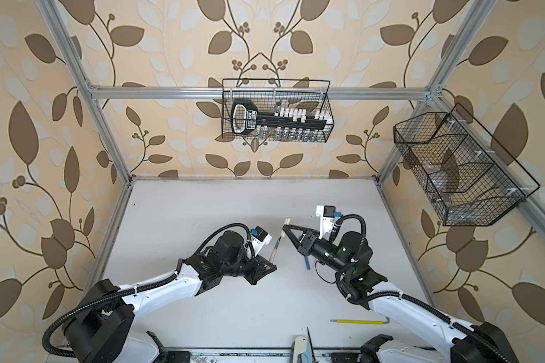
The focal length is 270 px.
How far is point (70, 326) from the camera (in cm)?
45.0
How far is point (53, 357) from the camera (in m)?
0.44
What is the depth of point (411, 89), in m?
0.92
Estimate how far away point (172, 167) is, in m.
1.21
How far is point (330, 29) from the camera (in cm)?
79.6
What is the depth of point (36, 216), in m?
0.72
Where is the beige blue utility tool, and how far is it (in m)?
(299, 352), 0.751 m
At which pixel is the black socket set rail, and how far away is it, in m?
(287, 123), 0.835 m
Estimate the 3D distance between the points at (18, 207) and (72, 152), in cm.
28.1
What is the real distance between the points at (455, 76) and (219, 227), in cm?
90.2
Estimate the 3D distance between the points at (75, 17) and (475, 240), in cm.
134.0
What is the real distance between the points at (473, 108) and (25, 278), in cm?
133.4
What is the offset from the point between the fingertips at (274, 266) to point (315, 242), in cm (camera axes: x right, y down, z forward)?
9.5, -8.4, -9.3
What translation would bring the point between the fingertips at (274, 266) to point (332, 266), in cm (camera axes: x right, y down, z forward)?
12.9, -2.7, -11.7
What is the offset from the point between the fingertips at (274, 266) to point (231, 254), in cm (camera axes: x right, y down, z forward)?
-12.5, -6.1, -13.8
